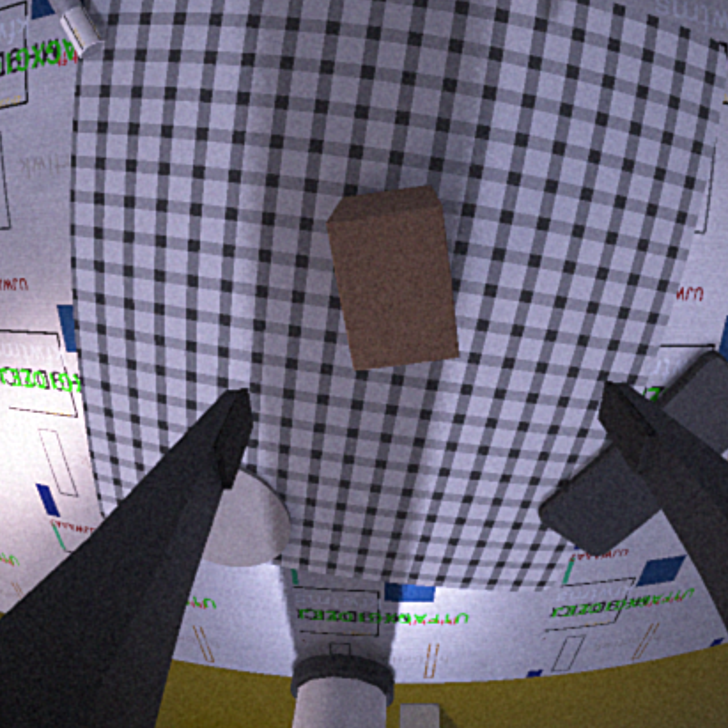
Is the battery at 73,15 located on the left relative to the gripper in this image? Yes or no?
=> yes
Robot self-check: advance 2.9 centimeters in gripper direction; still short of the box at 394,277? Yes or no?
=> yes
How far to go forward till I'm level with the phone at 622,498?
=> 11.8 centimeters
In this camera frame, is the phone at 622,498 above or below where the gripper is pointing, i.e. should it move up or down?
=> down
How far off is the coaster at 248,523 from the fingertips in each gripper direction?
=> left by 9.5 centimeters; down by 17.1 centimeters; forward by 13.3 centimeters
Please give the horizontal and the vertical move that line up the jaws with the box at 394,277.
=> left by 0.7 centimeters; up by 1.3 centimeters
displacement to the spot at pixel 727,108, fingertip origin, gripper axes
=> right by 17.0 centimeters; up by 9.1 centimeters; forward by 12.6 centimeters
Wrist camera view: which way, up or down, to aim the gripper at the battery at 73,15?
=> up
